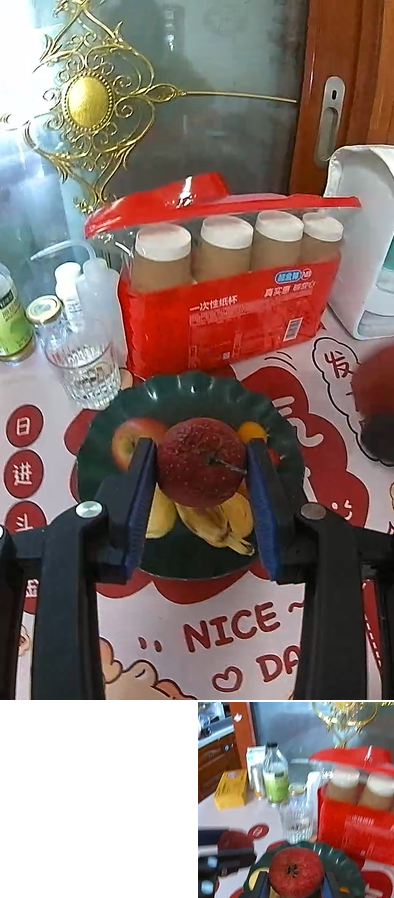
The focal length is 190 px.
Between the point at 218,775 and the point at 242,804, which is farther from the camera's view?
the point at 218,775

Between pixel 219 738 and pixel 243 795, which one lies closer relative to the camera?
pixel 243 795

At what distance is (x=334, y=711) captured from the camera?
0.46 metres

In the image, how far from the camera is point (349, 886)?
1.110 feet

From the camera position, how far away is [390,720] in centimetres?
39.1

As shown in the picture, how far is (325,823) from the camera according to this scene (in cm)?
39.3

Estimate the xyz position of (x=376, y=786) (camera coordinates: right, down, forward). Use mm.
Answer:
(139, -26, 312)

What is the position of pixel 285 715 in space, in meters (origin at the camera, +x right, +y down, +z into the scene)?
(-0.032, -0.260, 0.536)

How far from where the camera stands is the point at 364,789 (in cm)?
32.9

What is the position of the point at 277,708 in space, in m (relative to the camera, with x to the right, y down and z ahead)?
(-0.056, -0.284, 0.535)

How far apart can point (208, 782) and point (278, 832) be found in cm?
118.5

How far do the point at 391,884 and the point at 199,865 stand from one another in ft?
1.26

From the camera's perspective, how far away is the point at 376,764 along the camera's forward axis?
1.019 feet

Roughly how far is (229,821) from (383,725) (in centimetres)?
50.1

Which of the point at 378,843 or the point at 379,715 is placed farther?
the point at 379,715

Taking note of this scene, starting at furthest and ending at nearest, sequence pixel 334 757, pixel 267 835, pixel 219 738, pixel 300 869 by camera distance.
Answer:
pixel 219 738, pixel 267 835, pixel 334 757, pixel 300 869

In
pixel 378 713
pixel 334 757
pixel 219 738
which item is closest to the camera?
pixel 334 757

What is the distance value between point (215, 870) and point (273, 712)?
0.55 m

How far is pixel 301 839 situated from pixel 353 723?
1.060 feet

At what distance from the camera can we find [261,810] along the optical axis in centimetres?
57.6

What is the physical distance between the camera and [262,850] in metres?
0.45

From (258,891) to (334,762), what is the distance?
0.934 ft

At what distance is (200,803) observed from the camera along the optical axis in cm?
63.4
